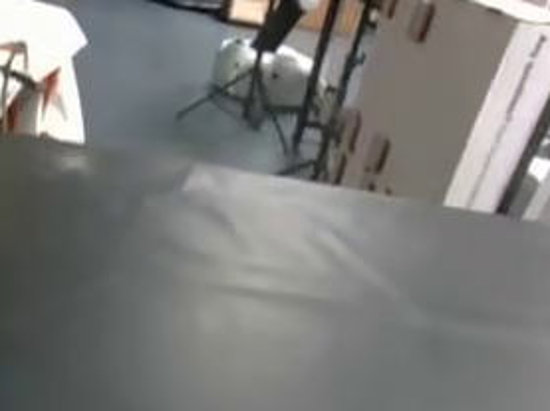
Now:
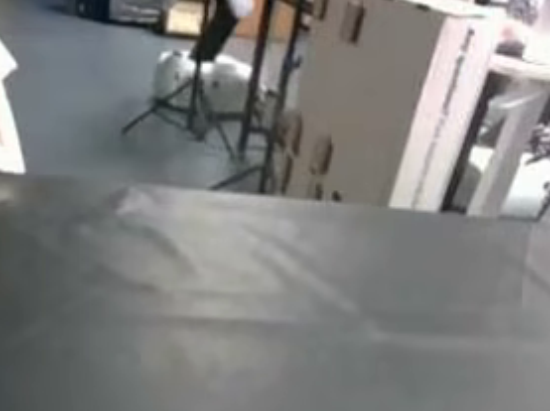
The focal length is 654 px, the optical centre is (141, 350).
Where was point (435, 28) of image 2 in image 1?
[506, 33]
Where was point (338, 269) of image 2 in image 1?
[387, 257]
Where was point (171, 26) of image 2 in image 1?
[234, 14]
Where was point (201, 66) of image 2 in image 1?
[262, 56]
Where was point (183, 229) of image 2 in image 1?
[242, 209]
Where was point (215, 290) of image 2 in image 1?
[270, 266]
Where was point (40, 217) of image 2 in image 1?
[111, 186]
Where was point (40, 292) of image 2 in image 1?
[109, 254]
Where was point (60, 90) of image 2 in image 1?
[119, 71]
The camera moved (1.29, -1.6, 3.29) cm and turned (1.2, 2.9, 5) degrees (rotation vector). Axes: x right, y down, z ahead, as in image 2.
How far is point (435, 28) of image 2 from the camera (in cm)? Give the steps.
Same point in image 1: (506, 33)
Lens distortion: small
With the camera's turn undone = (506, 33) rotated by (-1.2, -2.9, -5) degrees = (433, 29)
Shift in x = 433 - 435 = -2 px, too small to triangulate
Depth by eye ~ 112.5 cm
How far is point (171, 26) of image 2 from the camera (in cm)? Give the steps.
Same point in image 1: (234, 14)
Lens distortion: small
With the camera's turn undone = (234, 14) rotated by (-1.2, -2.9, -5) degrees = (171, 27)
Shift in y = 27 - 26 = 1 px, too small to triangulate
Depth by eye ~ 529.1 cm
